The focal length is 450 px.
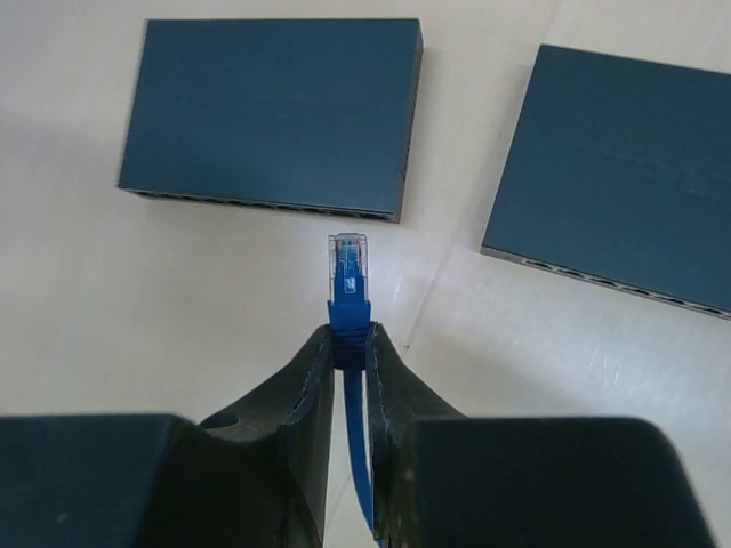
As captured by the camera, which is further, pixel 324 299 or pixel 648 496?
pixel 324 299

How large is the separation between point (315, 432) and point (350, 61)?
0.202m

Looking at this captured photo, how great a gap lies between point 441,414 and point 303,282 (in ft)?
0.594

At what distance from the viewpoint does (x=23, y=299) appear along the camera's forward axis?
28.6cm

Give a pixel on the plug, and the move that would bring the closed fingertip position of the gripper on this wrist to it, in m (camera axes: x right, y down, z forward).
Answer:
(348, 262), offset (0.000, -0.024, -0.014)

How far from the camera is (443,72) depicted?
0.806ft

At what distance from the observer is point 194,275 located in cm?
26.4

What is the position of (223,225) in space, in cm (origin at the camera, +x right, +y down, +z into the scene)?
(-8.4, -3.0, 26.3)

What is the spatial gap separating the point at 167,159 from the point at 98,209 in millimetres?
70

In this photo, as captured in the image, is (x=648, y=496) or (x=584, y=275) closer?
(x=648, y=496)

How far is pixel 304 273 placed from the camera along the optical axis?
0.251 metres

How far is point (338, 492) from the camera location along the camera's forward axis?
0.237m

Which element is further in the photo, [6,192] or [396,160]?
[6,192]

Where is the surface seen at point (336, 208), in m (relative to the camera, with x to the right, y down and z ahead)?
(-0.016, -0.035, 0.228)

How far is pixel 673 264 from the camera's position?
0.636ft

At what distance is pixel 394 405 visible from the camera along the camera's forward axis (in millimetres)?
82

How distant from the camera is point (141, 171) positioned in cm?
25.2

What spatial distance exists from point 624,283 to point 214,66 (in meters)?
0.236
